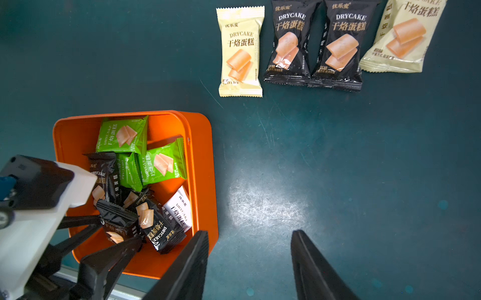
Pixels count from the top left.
<question>So in this frame, is the gripper off to the right or the left of the black packet at pixel [336, 73]?
(A) left
(B) right</question>
<answer>(A) left</answer>
<question>How do I get the white packet at pixel [177, 205] to the location of the black packet at pixel [336, 73]? Answer in camera directions: left/right, up/down, forward/back.
(A) 189 millimeters right, then 149 millimeters up, then 56 millimeters back
(B) 189 millimeters right, then 149 millimeters down, then 56 millimeters back
(C) 189 millimeters left, then 149 millimeters down, then 56 millimeters back
(D) 189 millimeters left, then 149 millimeters up, then 56 millimeters back</question>
<answer>(A) 189 millimeters right, then 149 millimeters up, then 56 millimeters back</answer>
<question>hey, in this photo is the pale yellow packet at pixel [409, 19] on the left or right side of the black packet at pixel [336, 73]?
(A) left
(B) right</question>
<answer>(B) right</answer>
